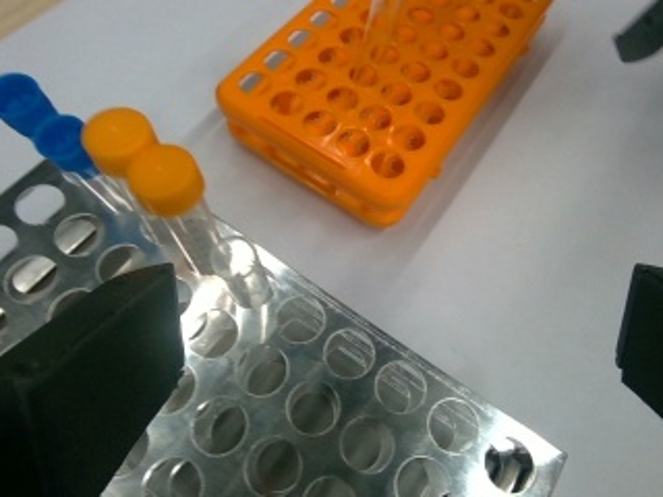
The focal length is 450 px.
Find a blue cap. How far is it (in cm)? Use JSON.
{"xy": [15, 98], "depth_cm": 14.8}
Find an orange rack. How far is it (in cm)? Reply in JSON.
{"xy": [351, 106], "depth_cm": 25.9}
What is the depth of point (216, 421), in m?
0.158
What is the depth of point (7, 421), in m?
0.053
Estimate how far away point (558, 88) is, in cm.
33.9
